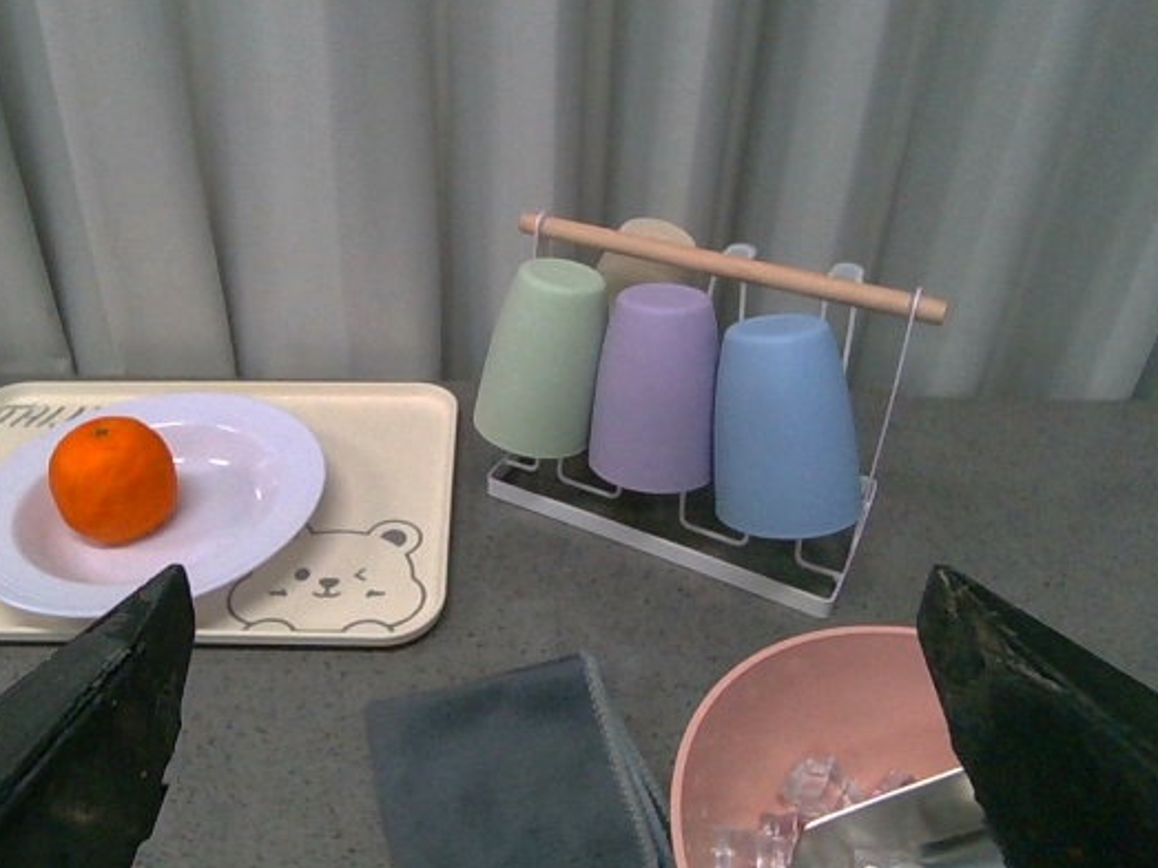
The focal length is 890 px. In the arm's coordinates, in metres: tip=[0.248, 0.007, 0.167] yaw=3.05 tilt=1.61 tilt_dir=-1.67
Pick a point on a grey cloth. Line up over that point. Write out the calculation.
Grey cloth: pixel (521, 800)
Going straight down, the gripper lands: below the picture
Gap right in the picture: about 0.009 m
Gap up in the picture: about 0.186 m
Picture right, in the arm's axes = (cos(yaw), sin(yaw)) = (cos(3.05), sin(3.05)) = (-0.996, 0.091)
Picture up, in the arm's axes = (-sin(yaw), cos(yaw)) = (-0.091, -0.996)
Move = gap right * picture right + gap up * picture up = 0.009 * (-0.996, 0.091) + 0.186 * (-0.091, -0.996) = (-0.026, -0.184) m
Target = tip + move = (0.248, 0.007) + (-0.026, -0.184) = (0.222, -0.177) m
Length of the move = sqrt((-0.026)^2 + (-0.184)^2) = 0.186 m
Lined up before the move (within 0.02 m)? 0.186 >= 0.02, so no
